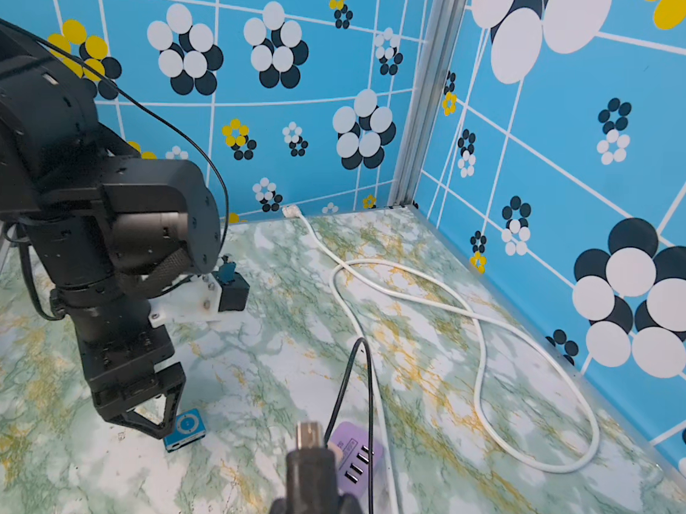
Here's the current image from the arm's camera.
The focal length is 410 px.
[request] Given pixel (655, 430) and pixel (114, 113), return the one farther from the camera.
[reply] pixel (114, 113)
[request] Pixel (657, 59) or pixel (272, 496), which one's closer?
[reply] pixel (272, 496)
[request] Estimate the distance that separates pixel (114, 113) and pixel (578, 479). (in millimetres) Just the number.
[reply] 755
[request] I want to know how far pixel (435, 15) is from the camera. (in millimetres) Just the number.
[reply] 739
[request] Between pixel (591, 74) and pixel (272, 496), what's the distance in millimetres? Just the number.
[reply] 594
